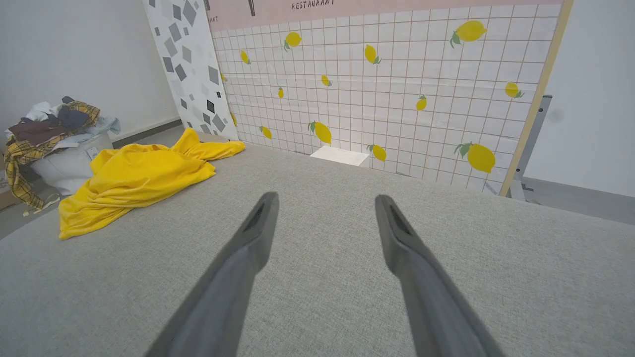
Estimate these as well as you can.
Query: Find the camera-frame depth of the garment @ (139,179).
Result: 35.6 cm.
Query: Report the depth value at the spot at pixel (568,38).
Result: 64.9 cm.
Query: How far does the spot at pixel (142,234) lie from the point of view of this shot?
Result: 31.7 cm.
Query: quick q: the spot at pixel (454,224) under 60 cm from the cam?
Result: Yep.
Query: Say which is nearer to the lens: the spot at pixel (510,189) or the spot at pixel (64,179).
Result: The spot at pixel (510,189).
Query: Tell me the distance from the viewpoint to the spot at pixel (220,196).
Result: 37.7 cm.
